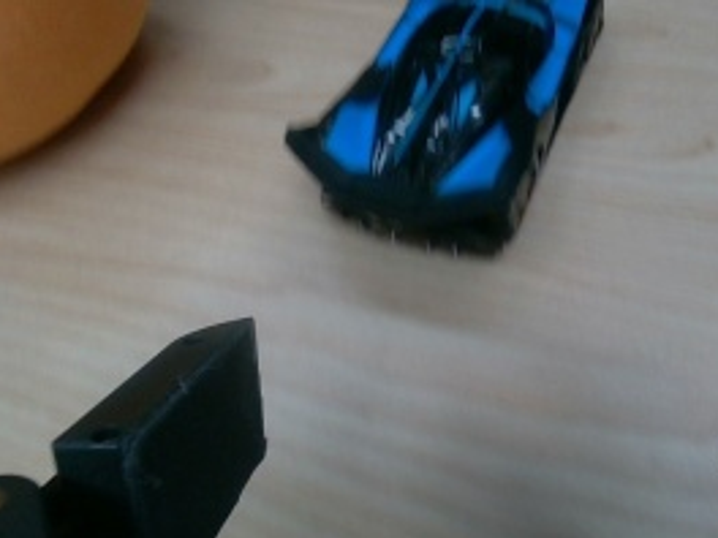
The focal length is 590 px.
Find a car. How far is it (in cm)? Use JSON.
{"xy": [422, 150], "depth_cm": 16.8}
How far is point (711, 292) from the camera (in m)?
0.173
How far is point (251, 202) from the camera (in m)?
0.198
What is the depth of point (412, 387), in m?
0.162
